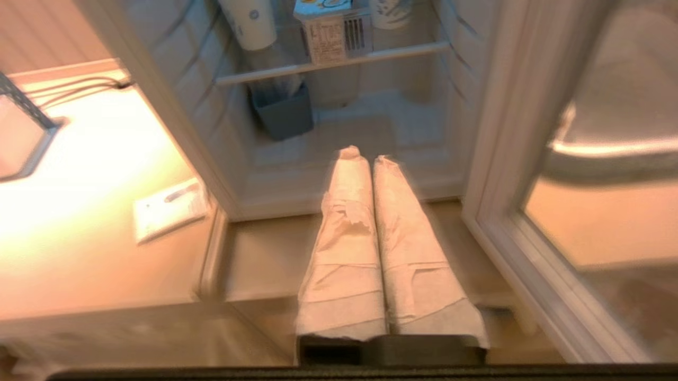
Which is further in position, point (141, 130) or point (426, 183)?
point (141, 130)

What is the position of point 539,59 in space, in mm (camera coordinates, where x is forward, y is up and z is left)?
(266, 103, -155)

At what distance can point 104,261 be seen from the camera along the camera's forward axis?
1.758ft

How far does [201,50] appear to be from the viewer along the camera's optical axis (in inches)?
16.10

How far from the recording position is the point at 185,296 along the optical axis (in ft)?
1.566

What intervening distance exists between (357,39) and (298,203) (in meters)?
0.234

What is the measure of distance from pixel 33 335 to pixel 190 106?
487 mm

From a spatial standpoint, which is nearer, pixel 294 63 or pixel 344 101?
pixel 294 63

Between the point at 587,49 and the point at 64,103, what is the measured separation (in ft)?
3.543

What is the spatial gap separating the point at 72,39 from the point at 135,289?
0.766 m

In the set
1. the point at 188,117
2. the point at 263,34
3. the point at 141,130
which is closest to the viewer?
the point at 188,117

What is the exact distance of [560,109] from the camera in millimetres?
286

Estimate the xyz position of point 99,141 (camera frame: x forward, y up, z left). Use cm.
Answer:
(74.2, 10.9, 52.5)

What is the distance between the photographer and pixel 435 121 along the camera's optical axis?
1.775ft

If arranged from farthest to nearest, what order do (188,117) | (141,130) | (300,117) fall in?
(141,130)
(300,117)
(188,117)

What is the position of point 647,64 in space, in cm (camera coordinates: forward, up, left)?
(63.0, 23.4, -56.4)

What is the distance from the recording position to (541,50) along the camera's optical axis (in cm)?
26.2

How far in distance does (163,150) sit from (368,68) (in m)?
0.436

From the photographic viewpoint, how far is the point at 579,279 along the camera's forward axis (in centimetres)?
34.8

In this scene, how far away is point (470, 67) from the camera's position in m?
0.360

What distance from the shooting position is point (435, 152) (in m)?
0.505

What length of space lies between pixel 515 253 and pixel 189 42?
1.439 ft

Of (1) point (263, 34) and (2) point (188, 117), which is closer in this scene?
(2) point (188, 117)
